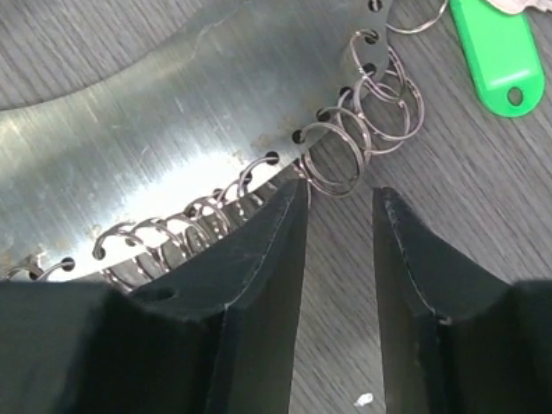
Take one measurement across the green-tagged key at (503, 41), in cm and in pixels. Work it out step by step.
Physical span ≈ 2.1 cm
Endpoints: (466, 53), (531, 33)
Span in pixels = sqrt((531 - 466)^2 + (53 - 33)^2) = 68 px
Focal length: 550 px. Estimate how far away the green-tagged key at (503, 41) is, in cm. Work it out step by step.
Depth = focal length * physical span / span in pixels = 550 * 2.1 / 68 = 17.0 cm
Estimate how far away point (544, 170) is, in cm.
17.0
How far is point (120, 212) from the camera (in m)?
0.158
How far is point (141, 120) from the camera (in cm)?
15.9
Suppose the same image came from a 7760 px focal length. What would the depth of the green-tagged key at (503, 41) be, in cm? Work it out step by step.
Depth = focal length * physical span / span in pixels = 7760 * 2.1 / 68 = 239.6 cm
